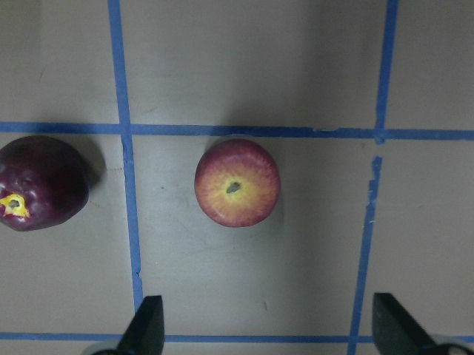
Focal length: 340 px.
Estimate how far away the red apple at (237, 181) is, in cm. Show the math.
Real span ≈ 7.3 cm
Opposite edges: (237, 139), (237, 226)
Apparent span = 226 − 139 = 87 px
Depth = focal length × real span / apparent span = 340 × 7.3 / 87 = 28.5 cm
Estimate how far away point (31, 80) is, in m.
0.307
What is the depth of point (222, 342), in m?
0.394
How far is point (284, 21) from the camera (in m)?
0.296
